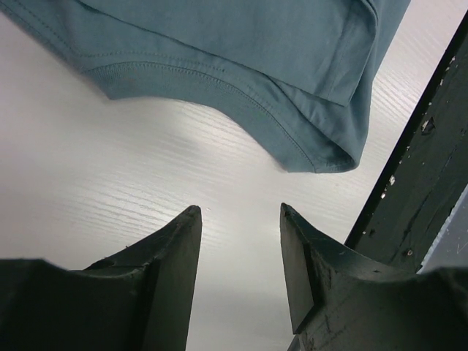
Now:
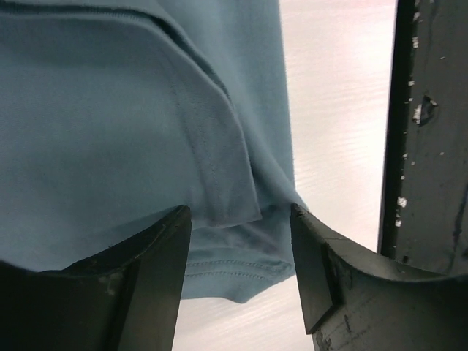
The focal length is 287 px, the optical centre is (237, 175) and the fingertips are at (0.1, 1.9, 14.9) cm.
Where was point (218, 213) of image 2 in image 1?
[328, 85]
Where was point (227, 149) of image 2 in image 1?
[358, 48]
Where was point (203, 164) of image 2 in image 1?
[340, 49]
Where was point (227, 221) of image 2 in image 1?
[330, 93]
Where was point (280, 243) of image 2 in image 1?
[341, 132]
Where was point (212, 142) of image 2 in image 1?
[354, 39]
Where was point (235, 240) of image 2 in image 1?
[319, 113]
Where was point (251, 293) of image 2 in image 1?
[296, 167]
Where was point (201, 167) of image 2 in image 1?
[338, 49]
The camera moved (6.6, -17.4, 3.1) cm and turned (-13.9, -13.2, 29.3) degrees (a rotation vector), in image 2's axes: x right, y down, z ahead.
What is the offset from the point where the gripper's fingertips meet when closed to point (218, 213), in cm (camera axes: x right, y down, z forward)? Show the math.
Same point in image 1: (328, 85)
Lens distortion: small
With the camera's turn undone = (328, 85) rotated by (13.9, 13.2, -29.3) degrees = (332, -72)
Shift in y = -72 - 213 = -285 px
Pixels from centre = -72 - 175 = -247 px
Depth = (focal length * move down - pixels from centre * move ahead) / shift = (287 * (-17.4) - (-247) * 3.1) / (-285) = (-4993.8 - (-765.7)) / (-285) = -4228.1 / (-285) = 14.8 cm
Right of the camera = (x - centre x) * depth / focal length = (218 - 237) * 14.8 / 287 = -1.0 cm
Down from the camera = (y - centre y) * depth / focal length = (213 - 175) * 14.8 / 287 = 2.0 cm
From the fingertips = (right, down, depth) - fingertips = (-1.0, 2.0, 14.8) - (0.1, 1.9, 14.9) = (-1.1, 0.1, -0.1) cm
Is that point where the fingertips would close? yes
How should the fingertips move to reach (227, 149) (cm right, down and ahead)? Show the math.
Same point in image 1: (358, 48)
Lens distortion: small
With the camera's turn undone = (358, 48) rotated by (13.9, 13.2, -29.3) degrees = (347, -149)
Shift in y = -149 - 149 = -298 px
Pixels from centre = -149 - 175 = -324 px
Depth = (focal length * move down - pixels from centre * move ahead) / shift = (287 * (-17.4) - (-324) * 3.1) / (-298) = (-4993.8 - (-1004.4)) / (-298) = -3989.4 / (-298) = 13.4 cm
Right of the camera = (x - centre x) * depth / focal length = (227 - 237) * 13.4 / 287 = -0.5 cm
Down from the camera = (y - centre y) * depth / focal length = (149 - 175) * 13.4 / 287 = -1.2 cm
From the fingertips = (right, down, depth) - fingertips = (-0.5, -1.2, 13.4) - (0.1, 1.9, 14.9) = (-0.6, -3.1, -1.5) cm
Is that point where the fingertips would close? no
